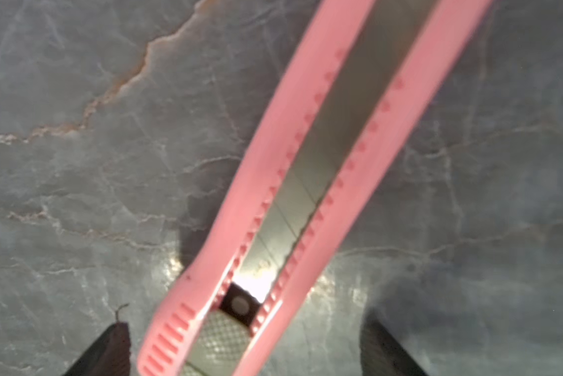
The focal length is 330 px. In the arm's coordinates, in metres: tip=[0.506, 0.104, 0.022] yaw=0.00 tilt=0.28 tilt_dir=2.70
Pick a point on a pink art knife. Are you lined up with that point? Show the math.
Pink art knife: pixel (329, 135)
Where the gripper would land: (242, 348)
Error right in the image ~ 0.019 m
Error up in the image ~ 0.060 m
Image right, in the arm's axes = (cos(yaw), sin(yaw)) = (cos(0.00), sin(0.00)) = (1.000, 0.000)
Image up, in the arm's axes = (-sin(yaw), cos(yaw)) = (0.000, 1.000)
Move = error right * image right + error up * image up = 0.019 * (1.000, 0.000) + 0.060 * (0.000, 1.000) = (0.019, 0.060) m
New position = tip + move = (0.506, 0.104) + (0.019, 0.060) = (0.525, 0.164) m
Distance to move = sqrt(0.019**2 + 0.060**2) = 0.063 m
Lined up (within 0.02 m)? 0.063 >= 0.02, so no
